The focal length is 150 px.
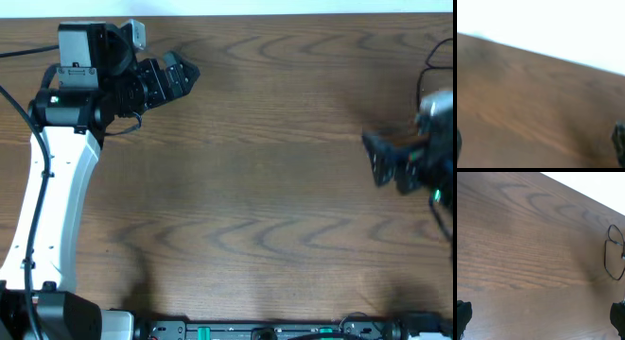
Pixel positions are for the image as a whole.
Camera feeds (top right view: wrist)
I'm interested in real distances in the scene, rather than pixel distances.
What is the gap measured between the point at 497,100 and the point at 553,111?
17.4 centimetres

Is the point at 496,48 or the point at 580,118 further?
the point at 496,48

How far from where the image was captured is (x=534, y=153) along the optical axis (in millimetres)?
370

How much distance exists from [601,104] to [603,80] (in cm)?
10.7

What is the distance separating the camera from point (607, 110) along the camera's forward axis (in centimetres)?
46.3

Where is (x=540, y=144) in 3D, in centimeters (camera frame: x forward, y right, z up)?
(38.5, -0.1, -15.3)

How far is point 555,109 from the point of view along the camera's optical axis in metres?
0.455

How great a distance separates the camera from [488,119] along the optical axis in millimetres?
422

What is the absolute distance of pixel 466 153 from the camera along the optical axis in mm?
360

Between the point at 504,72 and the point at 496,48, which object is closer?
the point at 504,72

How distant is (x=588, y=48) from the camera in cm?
55.3

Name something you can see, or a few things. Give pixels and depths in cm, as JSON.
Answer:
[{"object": "worktop", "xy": [524, 94], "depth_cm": 48.6}]

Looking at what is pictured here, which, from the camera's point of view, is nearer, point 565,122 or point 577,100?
point 565,122

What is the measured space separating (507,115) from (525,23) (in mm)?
349

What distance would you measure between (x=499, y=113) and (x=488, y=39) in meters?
0.393

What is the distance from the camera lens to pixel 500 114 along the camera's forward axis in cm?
43.4

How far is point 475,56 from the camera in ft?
1.952

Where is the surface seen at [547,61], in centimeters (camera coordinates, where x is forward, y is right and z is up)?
(59.1, 2.6, 8.6)
